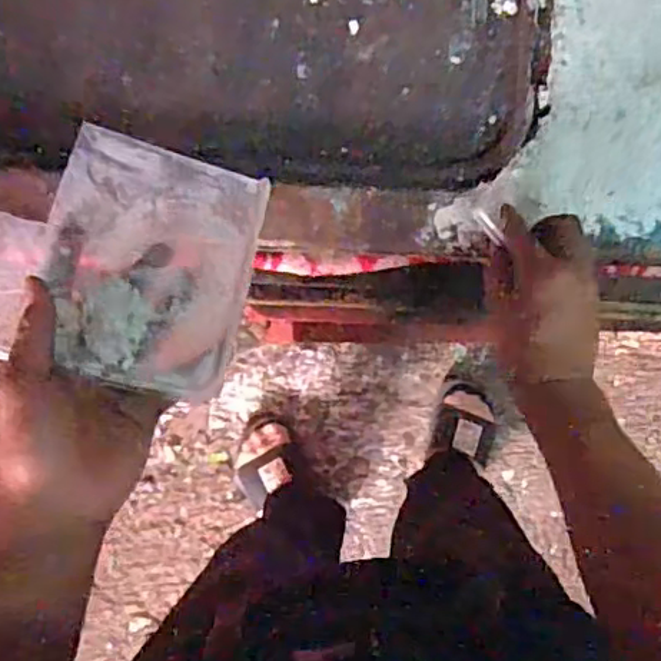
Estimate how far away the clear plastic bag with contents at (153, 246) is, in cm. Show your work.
Endpoints: (176, 154), (112, 386)
Real span ≈ 13.6 cm
Apparent span = sqrt((176 - 112)^2 + (386 - 154)^2) = 241 px
Focal length ≈ 800 px
Depth = focal length * real span / apparent span = 800 * 13.6 / 241 = 45.1 cm
